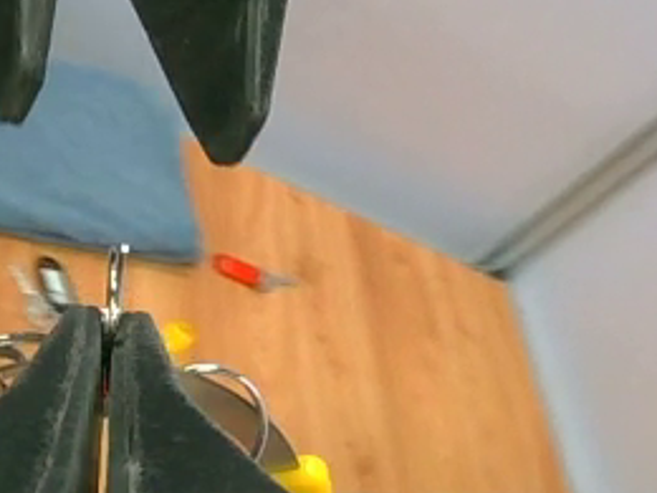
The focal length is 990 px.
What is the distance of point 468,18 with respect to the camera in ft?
2.980

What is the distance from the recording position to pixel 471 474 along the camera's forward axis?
2.821ft

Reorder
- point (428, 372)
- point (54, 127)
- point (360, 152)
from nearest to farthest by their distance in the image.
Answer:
point (54, 127) < point (428, 372) < point (360, 152)

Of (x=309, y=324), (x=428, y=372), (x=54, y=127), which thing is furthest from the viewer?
(x=428, y=372)

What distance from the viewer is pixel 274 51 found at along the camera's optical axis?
175 mm

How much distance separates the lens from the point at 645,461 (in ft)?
3.020

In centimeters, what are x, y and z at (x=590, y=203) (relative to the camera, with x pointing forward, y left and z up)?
(107.4, -26.4, 4.6)

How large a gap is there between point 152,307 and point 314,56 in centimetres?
31.0

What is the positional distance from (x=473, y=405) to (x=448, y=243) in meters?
0.244

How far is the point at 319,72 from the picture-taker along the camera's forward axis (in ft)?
3.042

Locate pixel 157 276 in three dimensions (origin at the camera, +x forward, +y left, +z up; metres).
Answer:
(0.757, 0.132, -0.024)

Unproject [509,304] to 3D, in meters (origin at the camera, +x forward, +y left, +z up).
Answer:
(1.078, -0.184, -0.060)

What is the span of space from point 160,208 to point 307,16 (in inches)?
9.42

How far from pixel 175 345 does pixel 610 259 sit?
19.81 inches

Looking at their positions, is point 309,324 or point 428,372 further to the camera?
point 428,372

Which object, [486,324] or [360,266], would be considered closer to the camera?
[360,266]

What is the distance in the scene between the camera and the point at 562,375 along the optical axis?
1029 millimetres

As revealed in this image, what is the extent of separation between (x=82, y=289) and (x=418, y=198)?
1.522ft

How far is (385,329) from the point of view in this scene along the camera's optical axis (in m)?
0.910

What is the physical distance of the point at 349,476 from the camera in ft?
2.504

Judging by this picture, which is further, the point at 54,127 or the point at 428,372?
the point at 428,372

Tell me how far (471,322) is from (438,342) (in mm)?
71

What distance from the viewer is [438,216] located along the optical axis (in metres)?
1.088
